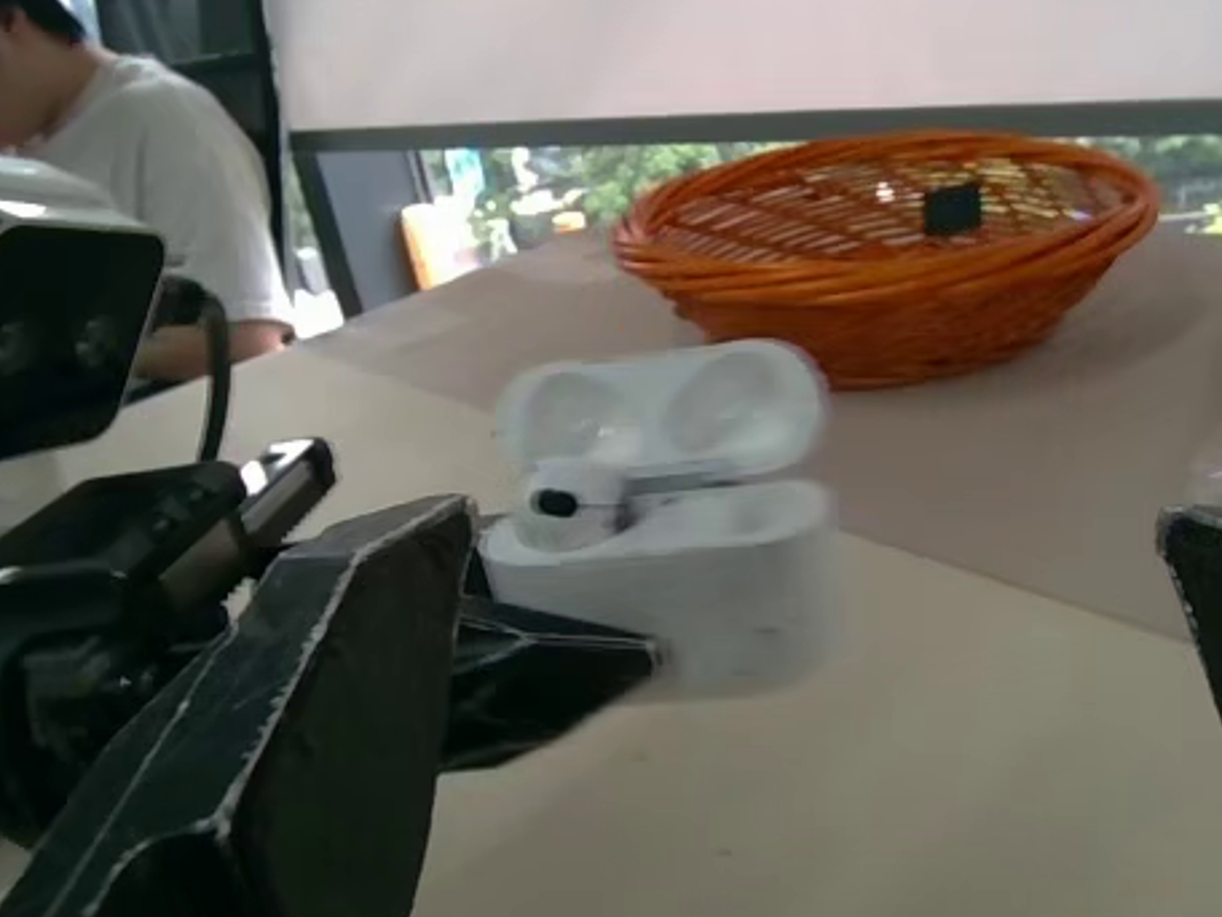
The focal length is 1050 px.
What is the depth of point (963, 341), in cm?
46.4
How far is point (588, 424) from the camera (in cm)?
17.6
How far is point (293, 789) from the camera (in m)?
0.06
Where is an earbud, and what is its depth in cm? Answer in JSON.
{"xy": [572, 510], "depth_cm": 16.9}
